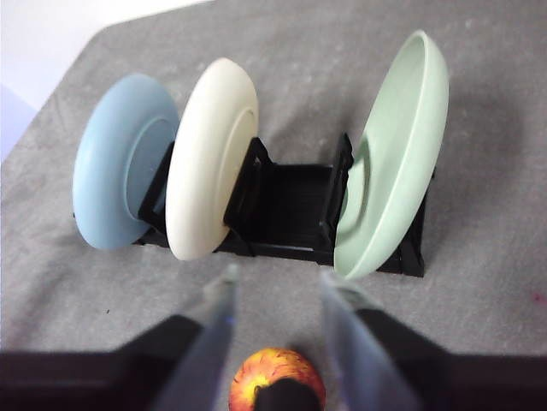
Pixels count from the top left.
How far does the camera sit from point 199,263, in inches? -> About 17.8 inches from the camera.
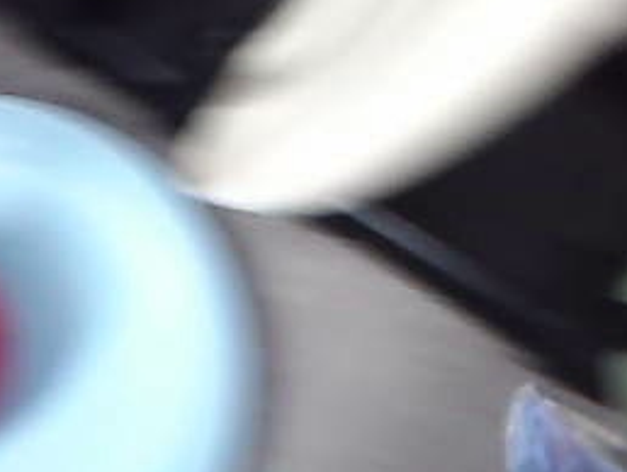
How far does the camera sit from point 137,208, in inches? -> About 14.2 inches from the camera.
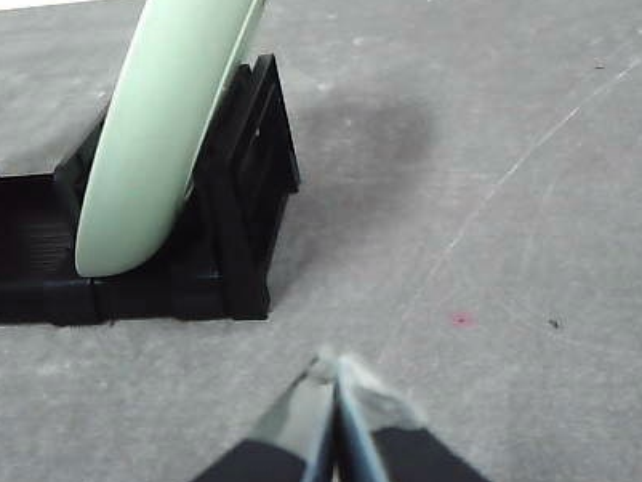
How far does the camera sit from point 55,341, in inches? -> About 12.9 inches from the camera.
